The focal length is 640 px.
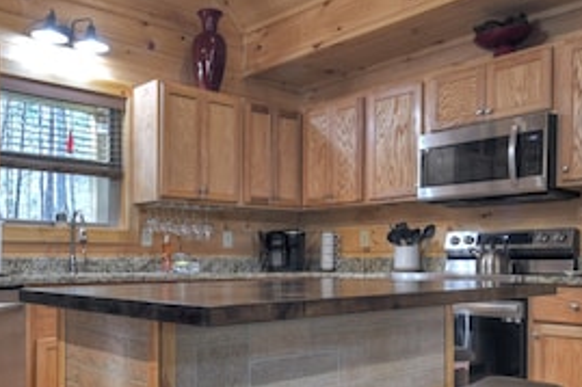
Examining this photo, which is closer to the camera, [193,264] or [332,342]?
[332,342]

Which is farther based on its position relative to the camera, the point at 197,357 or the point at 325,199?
the point at 325,199

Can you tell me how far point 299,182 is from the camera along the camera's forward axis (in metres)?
4.90

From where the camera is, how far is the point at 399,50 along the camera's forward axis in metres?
4.56

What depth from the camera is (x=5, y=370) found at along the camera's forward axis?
9.48 ft

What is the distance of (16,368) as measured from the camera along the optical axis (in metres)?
2.93

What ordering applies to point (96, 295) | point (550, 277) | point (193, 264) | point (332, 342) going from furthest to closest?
point (193, 264), point (550, 277), point (332, 342), point (96, 295)

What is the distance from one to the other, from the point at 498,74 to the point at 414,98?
56 centimetres

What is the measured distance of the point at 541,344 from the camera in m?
3.28

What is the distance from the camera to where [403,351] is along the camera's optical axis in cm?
206

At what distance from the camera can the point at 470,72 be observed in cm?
397

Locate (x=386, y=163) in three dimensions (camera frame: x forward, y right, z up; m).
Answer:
(4.37, 0.61, 0.19)

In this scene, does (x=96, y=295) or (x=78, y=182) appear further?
(x=78, y=182)

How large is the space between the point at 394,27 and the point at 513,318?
1874 mm

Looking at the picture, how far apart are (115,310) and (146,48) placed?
133 inches

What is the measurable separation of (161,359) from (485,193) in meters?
2.73

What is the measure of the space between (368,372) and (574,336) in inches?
66.1

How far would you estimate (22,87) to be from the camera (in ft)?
12.3

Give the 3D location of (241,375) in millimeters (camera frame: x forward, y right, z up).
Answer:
(1568, -127, -453)

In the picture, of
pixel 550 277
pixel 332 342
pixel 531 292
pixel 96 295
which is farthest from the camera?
pixel 550 277

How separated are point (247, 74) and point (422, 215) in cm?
169

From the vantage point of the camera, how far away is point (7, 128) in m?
3.73

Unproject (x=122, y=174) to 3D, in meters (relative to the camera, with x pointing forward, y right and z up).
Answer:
(4.25, -1.15, 0.13)
